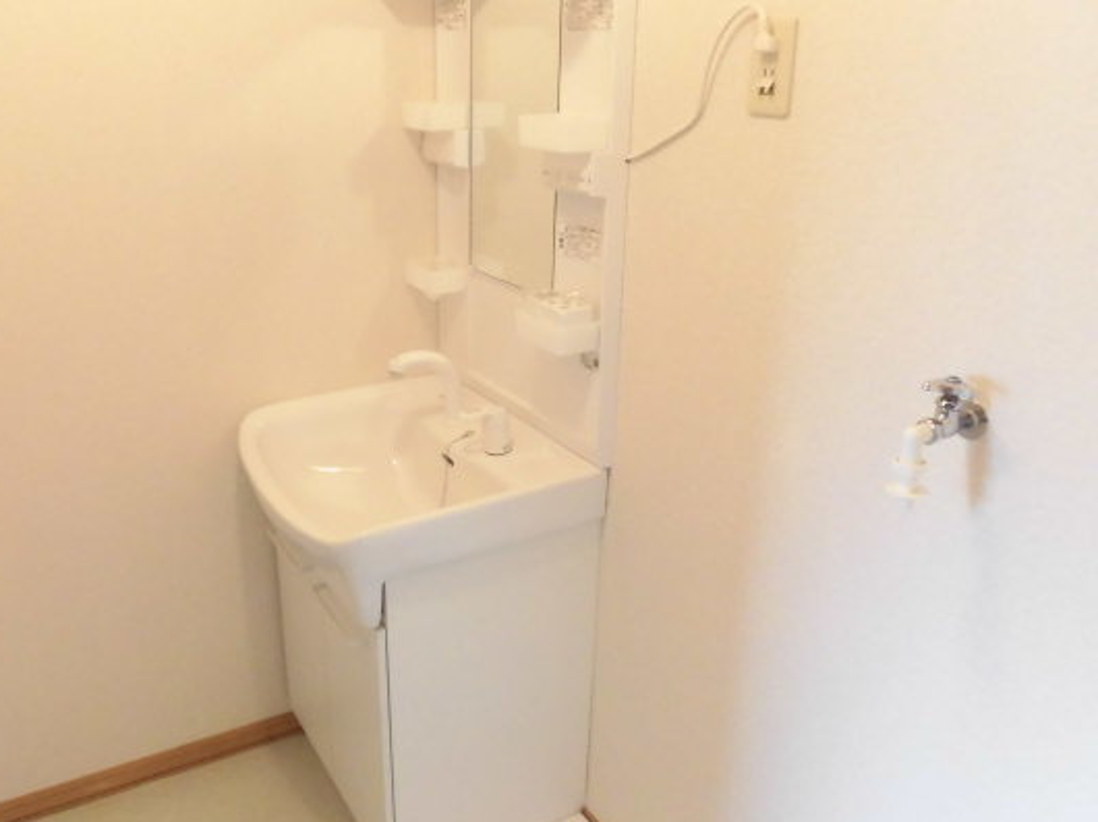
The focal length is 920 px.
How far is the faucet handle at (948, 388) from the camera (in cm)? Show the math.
Opposite edges: (923, 383), (975, 394)
Actual size ≈ 5.6 cm
Size in the image = √((975 - 923)² + (394 - 383)²) = 53 px
Distance from the camera = focal length × actual size / size in the image = 920 × 5.6 / 53 = 97.2 cm
